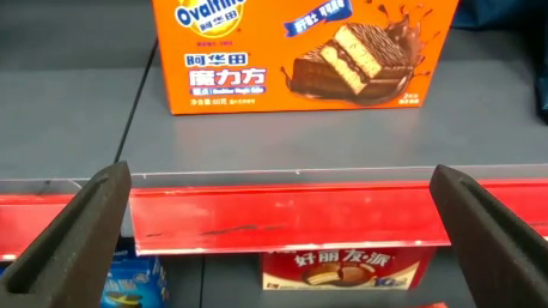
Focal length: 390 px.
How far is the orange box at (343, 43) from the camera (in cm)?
22.9
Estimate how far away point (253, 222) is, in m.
0.218
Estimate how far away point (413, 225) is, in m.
0.221
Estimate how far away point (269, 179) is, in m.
0.218
